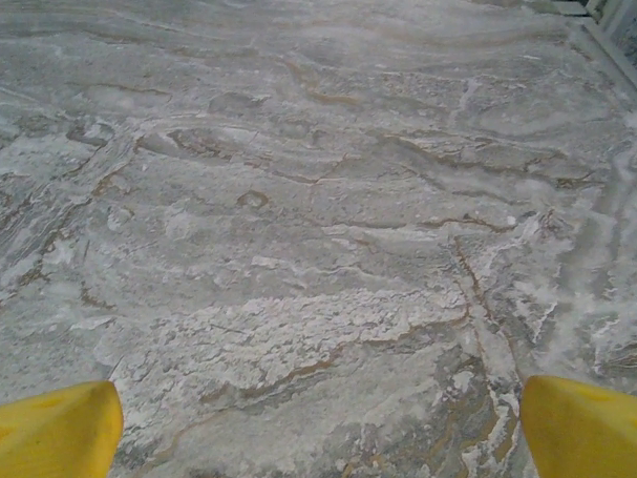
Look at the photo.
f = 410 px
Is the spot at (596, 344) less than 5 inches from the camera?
no
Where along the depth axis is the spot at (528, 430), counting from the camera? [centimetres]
It's 9.2 centimetres away.
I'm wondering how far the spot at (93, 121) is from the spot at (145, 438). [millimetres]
I'd say 178 millimetres.
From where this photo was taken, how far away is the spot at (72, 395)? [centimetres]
8.2 centimetres from the camera.
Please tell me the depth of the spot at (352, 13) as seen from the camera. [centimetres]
The camera is 31.6 centimetres from the spot at (352, 13).
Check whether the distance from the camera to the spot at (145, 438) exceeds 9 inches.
no
